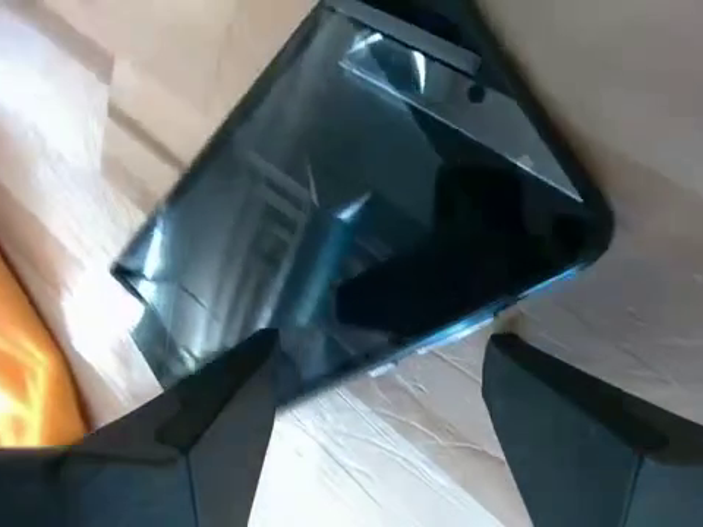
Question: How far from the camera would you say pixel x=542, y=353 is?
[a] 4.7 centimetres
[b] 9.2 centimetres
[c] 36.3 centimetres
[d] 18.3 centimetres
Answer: [b]

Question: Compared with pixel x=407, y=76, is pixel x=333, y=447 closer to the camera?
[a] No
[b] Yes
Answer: [a]

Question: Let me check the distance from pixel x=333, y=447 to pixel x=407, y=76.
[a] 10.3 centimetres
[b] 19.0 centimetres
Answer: [a]

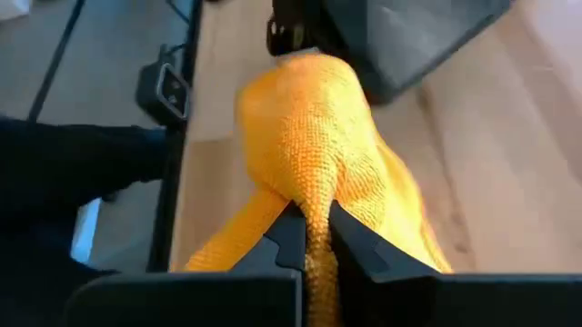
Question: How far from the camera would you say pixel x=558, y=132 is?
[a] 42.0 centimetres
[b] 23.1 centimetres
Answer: [b]

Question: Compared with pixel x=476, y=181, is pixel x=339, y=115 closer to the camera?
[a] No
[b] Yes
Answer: [b]

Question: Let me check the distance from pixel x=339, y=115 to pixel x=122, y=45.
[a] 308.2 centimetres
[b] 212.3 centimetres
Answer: [b]

